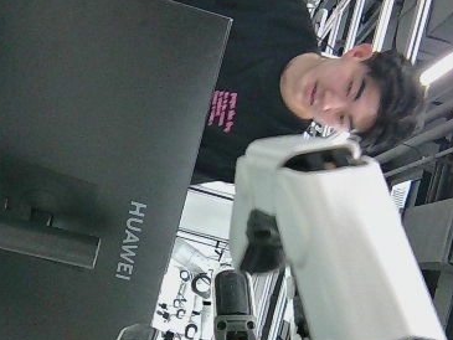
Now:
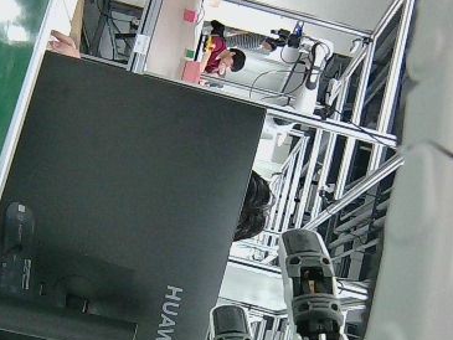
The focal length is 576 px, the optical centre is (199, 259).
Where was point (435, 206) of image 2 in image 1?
moved
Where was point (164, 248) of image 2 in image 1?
[127, 163]
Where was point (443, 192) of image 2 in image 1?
moved
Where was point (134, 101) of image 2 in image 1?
[96, 8]
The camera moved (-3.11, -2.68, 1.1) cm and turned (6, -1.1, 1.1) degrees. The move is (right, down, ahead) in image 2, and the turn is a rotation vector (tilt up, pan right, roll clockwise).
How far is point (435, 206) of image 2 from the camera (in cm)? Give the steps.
Same point in image 1: it moved, so can't triangulate
Estimated depth ≈ 7.3 cm
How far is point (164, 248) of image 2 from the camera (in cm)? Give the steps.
Same point in image 1: (127, 163)
Lens distortion: small
Without the rotation = (127, 163) rotated by (-6, 1.1, -1.1) degrees = (138, 226)
Shift in x = 138 − 164 = -26 px
Pixels from centre = 138 − 199 = -61 px
Depth = (focal length × move right − pixels from centre × move ahead) / shift = (576 × (-3.11) − (-61) × 1.1) / (-26) = (-1791.36 − (-67.1)) / (-26) = -1724.26 / (-26) = 66.3 cm
